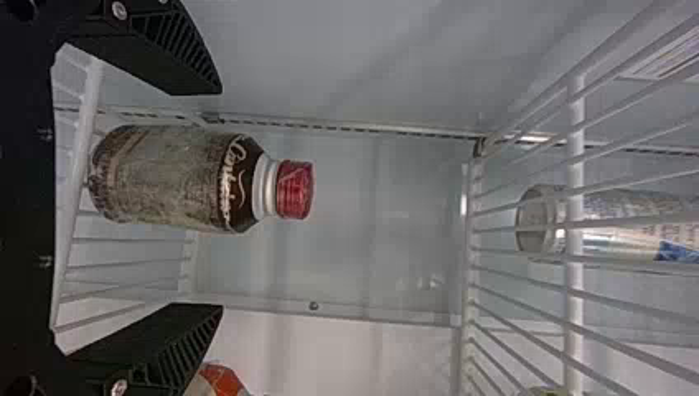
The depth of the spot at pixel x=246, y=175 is 21 cm.
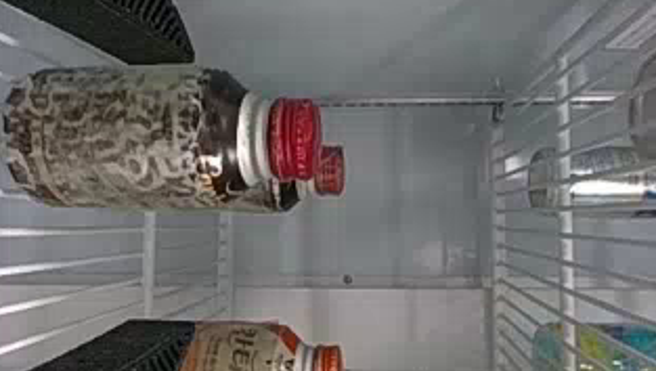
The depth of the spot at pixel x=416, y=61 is 35 cm.
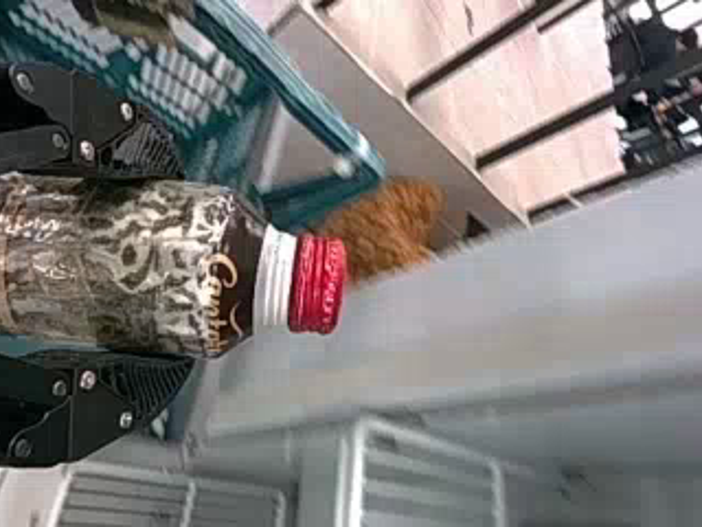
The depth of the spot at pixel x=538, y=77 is 204 cm.
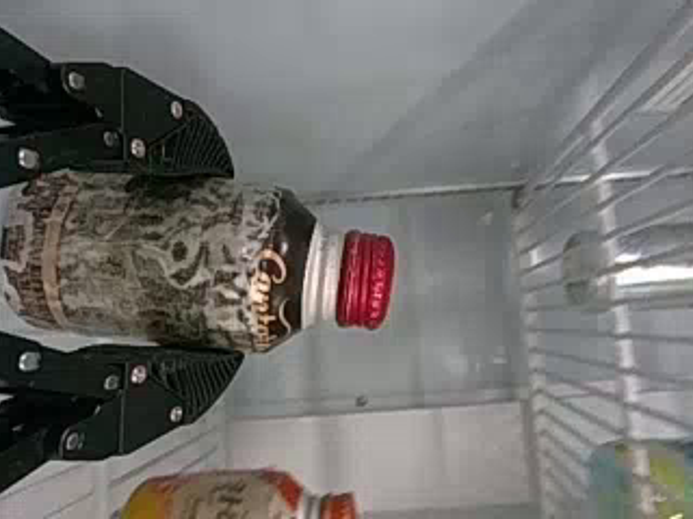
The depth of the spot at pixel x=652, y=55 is 18 cm.
